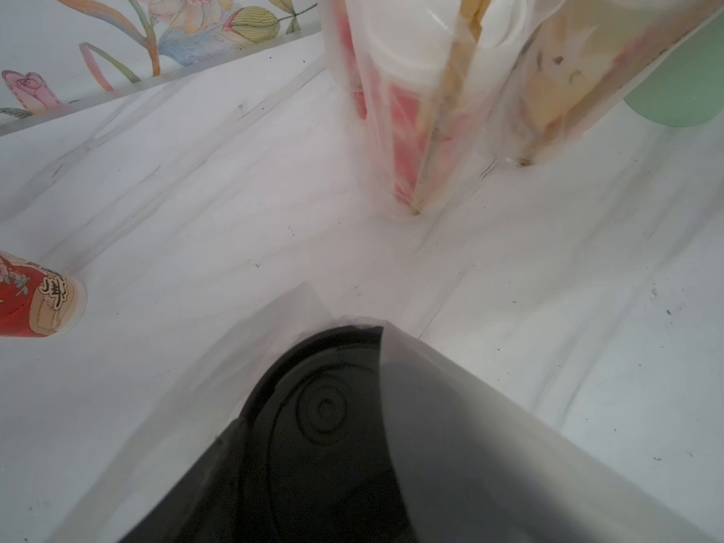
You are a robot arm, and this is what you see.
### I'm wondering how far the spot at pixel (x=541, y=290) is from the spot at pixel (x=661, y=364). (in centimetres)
10.7 centimetres

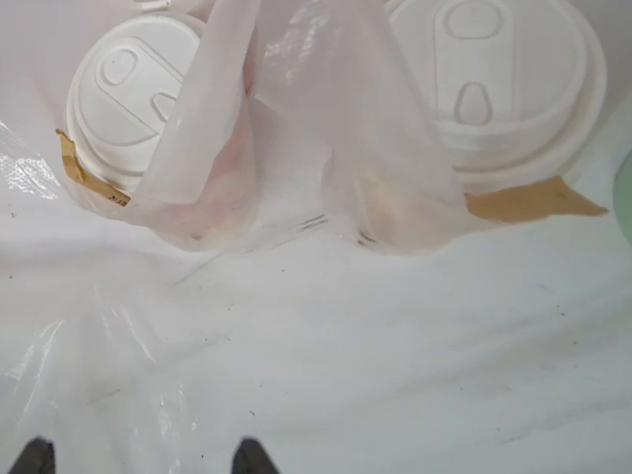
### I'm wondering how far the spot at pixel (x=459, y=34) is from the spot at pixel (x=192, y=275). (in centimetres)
24.2 centimetres

